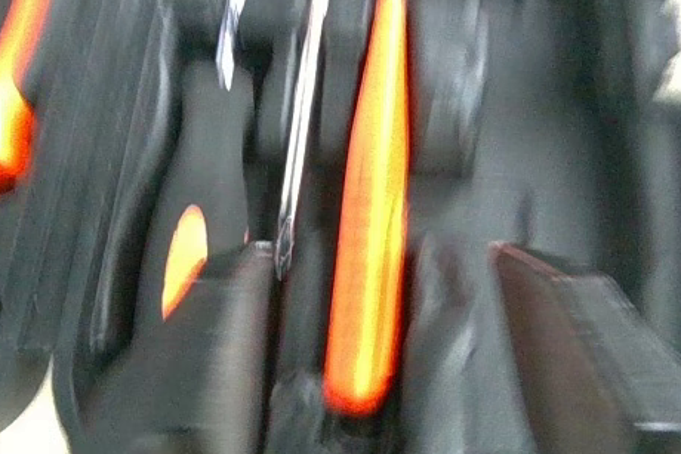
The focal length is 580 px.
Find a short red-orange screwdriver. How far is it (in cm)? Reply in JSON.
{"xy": [370, 246], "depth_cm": 12.8}
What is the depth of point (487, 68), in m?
0.157
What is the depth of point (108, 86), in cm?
13.8
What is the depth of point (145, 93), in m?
0.138
